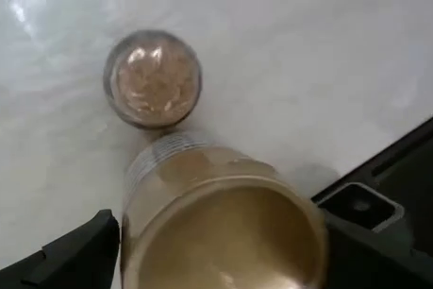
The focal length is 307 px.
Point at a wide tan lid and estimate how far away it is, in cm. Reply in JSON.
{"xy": [224, 250], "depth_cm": 9.2}
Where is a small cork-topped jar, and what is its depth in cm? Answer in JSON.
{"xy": [154, 77], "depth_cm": 10.8}
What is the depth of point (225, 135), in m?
0.177
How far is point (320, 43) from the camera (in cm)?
17.2
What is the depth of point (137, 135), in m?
0.167
